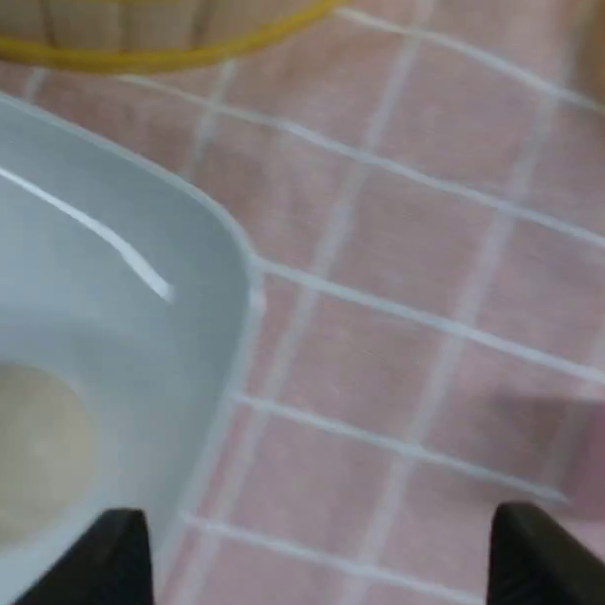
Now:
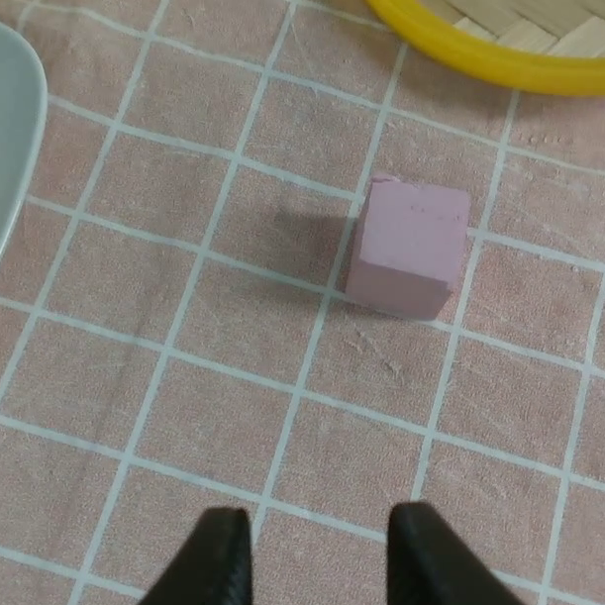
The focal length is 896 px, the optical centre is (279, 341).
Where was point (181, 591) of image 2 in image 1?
on the gripper
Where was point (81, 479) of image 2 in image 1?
out of view
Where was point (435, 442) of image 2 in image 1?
out of view
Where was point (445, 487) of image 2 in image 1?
out of view
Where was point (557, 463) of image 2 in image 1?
out of view
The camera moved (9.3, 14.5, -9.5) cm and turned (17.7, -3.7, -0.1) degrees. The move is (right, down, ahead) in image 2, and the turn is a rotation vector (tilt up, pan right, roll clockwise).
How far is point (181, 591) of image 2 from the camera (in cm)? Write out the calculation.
Same point in image 1: it moves with the camera, so can't triangulate
Estimated depth ≈ 9.2 cm
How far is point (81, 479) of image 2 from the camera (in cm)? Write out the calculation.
Same point in image 1: out of view, so can't triangulate
Estimated depth ≈ 29.5 cm
